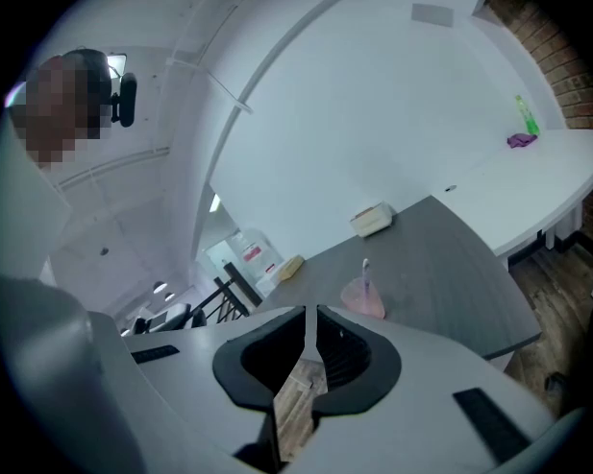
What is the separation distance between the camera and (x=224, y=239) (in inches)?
151.33

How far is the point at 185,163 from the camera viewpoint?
1.467m

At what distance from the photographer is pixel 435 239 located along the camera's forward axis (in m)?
0.308

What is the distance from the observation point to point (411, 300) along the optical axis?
234mm

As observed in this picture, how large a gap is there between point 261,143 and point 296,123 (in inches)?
11.53

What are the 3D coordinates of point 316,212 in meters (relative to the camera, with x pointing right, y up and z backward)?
(0.127, 0.156, -0.904)

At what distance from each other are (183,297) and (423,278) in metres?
7.012

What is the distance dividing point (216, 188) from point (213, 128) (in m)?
0.589

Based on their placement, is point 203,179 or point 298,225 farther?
point 203,179

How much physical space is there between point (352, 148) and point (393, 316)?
2.408 ft

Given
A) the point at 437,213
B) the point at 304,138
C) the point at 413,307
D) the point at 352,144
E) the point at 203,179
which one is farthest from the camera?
the point at 203,179

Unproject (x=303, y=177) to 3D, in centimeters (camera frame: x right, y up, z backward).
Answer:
(3.9, 36.2, -84.9)

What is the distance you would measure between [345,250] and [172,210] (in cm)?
323.0

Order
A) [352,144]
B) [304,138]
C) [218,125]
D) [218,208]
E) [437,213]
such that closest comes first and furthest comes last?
[437,213] → [352,144] → [304,138] → [218,125] → [218,208]

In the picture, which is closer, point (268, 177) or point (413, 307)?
point (413, 307)

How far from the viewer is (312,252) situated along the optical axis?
107.0 centimetres

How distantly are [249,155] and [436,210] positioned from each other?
3.846 feet

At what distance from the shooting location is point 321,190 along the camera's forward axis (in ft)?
2.706

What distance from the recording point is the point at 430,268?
25.8cm

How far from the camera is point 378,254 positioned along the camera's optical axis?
485mm

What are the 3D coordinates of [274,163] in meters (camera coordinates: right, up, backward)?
(-0.152, 0.492, -0.908)

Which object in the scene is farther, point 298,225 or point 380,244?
point 298,225

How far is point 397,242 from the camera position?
45.5 centimetres
